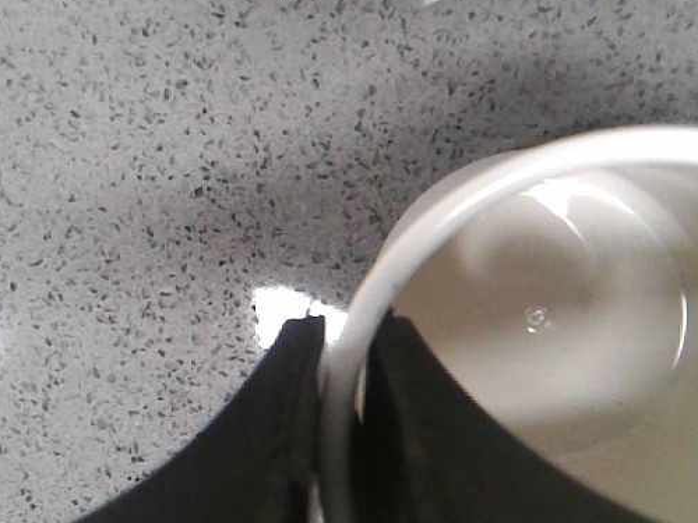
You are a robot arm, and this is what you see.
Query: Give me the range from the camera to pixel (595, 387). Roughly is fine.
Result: Approx. 19 cm
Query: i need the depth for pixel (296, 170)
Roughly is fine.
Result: Approx. 19 cm
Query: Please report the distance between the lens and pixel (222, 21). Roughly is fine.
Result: Approx. 18 cm
